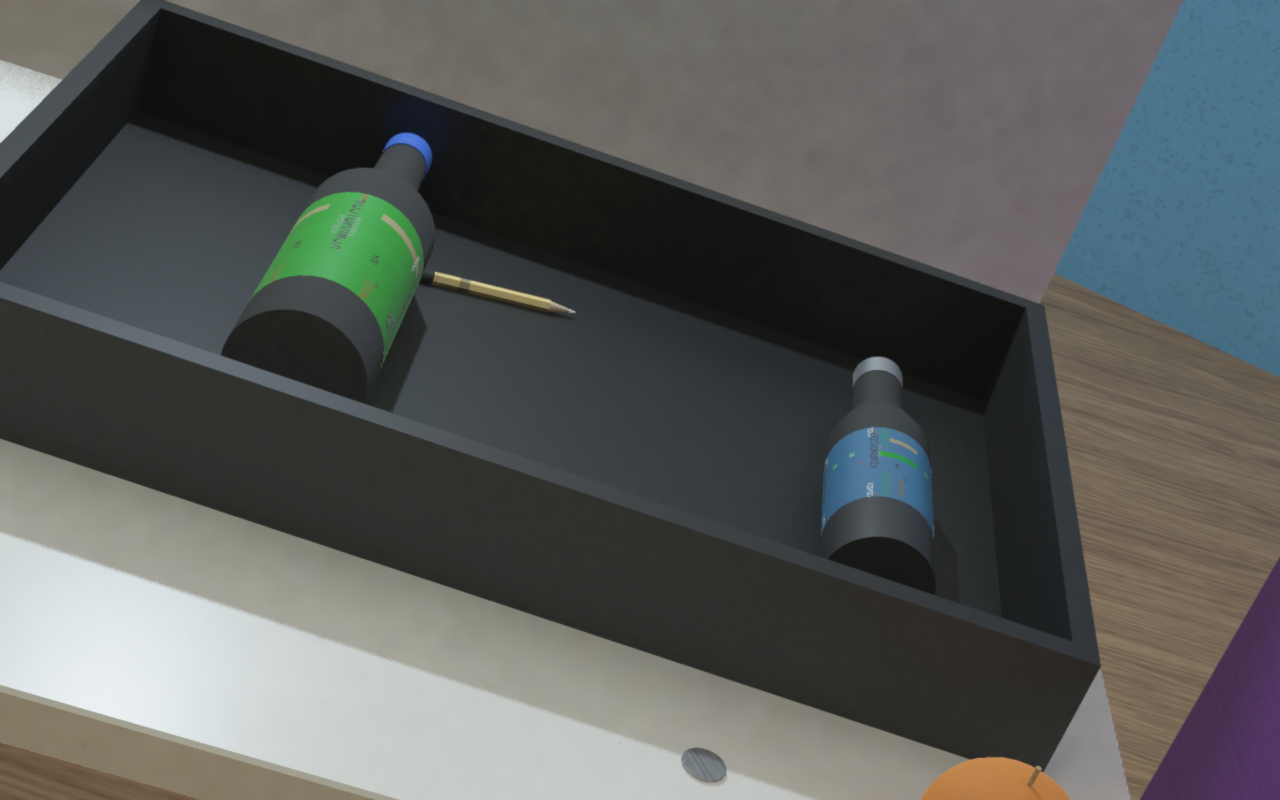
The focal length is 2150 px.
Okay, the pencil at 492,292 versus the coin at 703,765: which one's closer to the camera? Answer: The coin is in front.
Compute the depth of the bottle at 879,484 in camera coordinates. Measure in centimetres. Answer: Estimated at 113.7 centimetres.
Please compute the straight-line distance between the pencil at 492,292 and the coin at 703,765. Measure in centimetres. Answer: Around 40.6 centimetres, point to point.
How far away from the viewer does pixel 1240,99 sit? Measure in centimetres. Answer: Roughly 313.6 centimetres from the viewpoint.
